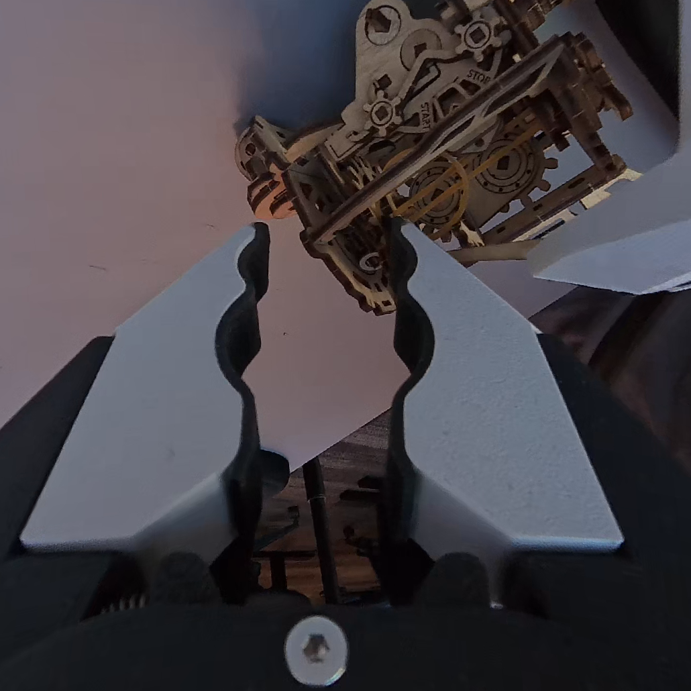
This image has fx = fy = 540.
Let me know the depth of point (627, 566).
~7 centimetres
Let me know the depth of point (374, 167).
~14 centimetres
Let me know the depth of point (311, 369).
~34 centimetres
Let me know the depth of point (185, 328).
~10 centimetres
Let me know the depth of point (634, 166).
~24 centimetres
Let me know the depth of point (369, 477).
~277 centimetres
